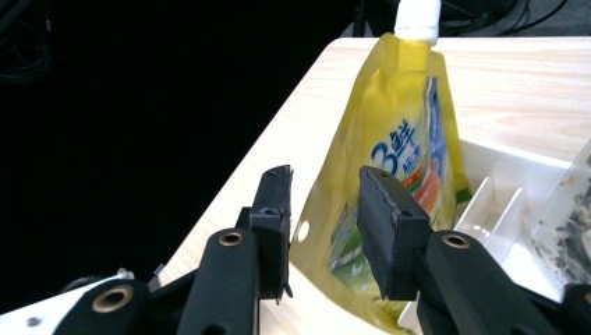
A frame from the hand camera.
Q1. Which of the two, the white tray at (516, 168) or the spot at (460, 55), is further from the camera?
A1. the spot at (460, 55)

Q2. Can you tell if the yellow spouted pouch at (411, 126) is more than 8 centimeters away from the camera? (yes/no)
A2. yes

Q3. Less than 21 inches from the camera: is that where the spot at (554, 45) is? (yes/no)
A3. yes

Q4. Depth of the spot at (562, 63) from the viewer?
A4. 30.2 centimeters

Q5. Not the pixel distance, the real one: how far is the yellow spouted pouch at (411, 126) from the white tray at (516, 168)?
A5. 10.2 centimeters

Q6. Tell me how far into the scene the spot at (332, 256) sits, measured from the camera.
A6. 13.4 centimeters

